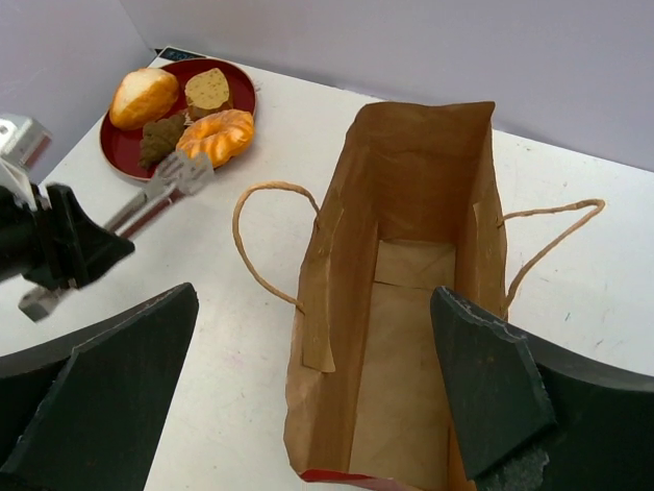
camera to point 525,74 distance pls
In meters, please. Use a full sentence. From the lens, point 525,74 is about 0.576 m away.
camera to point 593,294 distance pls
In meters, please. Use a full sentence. From the lens, point 593,294 is about 0.527 m away.
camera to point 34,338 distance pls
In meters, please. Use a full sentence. From the lens, point 34,338 is about 0.605 m away.
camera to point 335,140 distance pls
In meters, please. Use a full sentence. From the lens, point 335,140 is about 0.707 m away.
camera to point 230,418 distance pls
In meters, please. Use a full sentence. From the lens, point 230,418 is about 0.514 m away.
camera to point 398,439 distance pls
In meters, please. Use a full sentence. From the lens, point 398,439 is about 0.476 m away.
